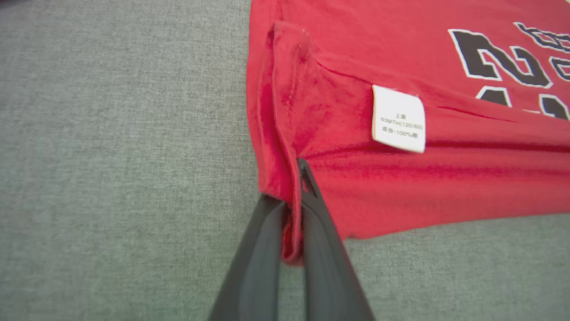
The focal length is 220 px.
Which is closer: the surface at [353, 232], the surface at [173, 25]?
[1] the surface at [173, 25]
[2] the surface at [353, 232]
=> [2] the surface at [353, 232]
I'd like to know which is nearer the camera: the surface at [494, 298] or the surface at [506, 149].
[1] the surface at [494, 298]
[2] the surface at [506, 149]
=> [1] the surface at [494, 298]
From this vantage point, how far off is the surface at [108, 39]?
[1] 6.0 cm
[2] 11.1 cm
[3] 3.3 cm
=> [2] 11.1 cm
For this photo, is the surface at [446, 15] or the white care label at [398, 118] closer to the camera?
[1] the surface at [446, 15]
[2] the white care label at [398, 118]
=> [2] the white care label at [398, 118]
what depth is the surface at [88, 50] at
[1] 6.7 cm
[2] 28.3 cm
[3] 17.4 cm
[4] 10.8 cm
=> [4] 10.8 cm
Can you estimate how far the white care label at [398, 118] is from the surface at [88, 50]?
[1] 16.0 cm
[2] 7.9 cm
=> [1] 16.0 cm
